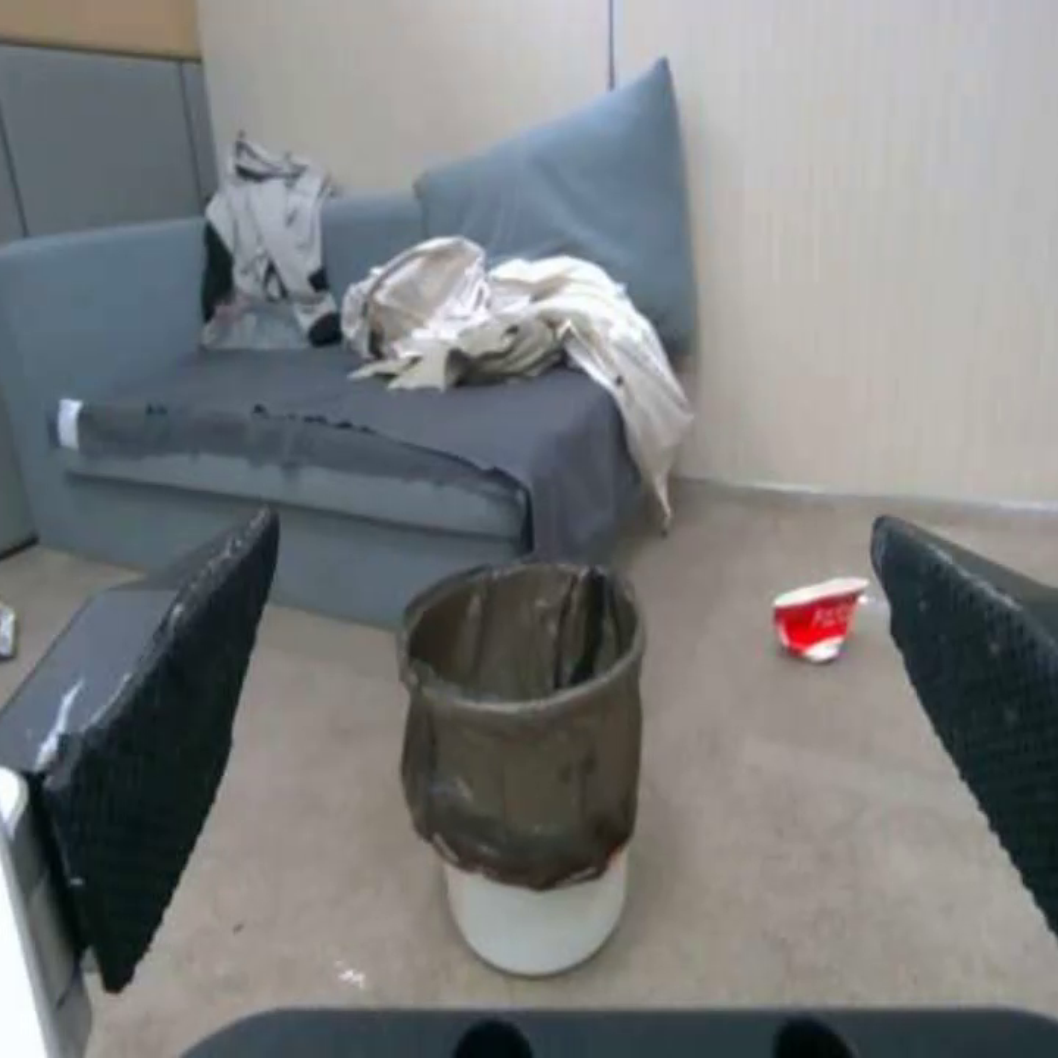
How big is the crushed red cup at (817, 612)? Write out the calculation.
True span ≈ 12.8 cm
Edge pixels: (777, 596), (850, 625)
Span in pixels = sqrt((850 - 777)^2 + (625 - 596)^2) = 79 px
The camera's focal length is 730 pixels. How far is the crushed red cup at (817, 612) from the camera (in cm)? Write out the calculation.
Depth = focal length * true span / span in pixels = 730 * 12.8 / 79 = 118.3 cm
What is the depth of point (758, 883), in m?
0.81
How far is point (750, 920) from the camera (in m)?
0.77
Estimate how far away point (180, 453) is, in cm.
146.4
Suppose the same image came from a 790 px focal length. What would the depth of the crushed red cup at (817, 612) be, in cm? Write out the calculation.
Depth = focal length * true span / span in pixels = 790 * 12.8 / 79 = 128.0 cm
